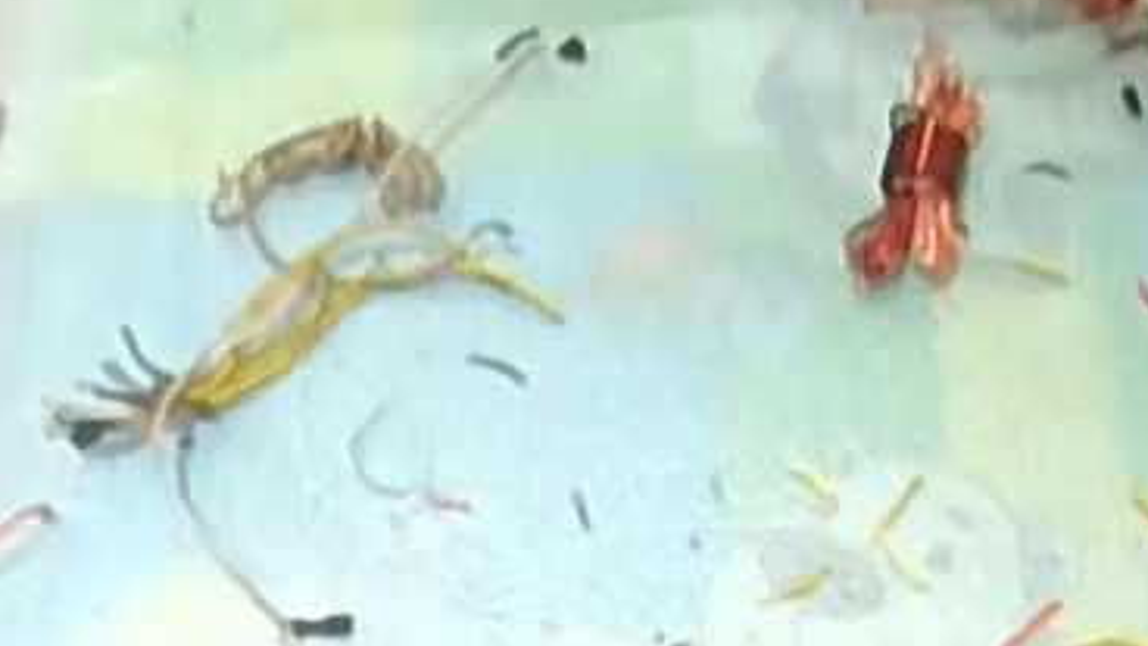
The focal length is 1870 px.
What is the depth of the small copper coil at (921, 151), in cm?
56.4
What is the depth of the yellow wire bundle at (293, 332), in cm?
53.9
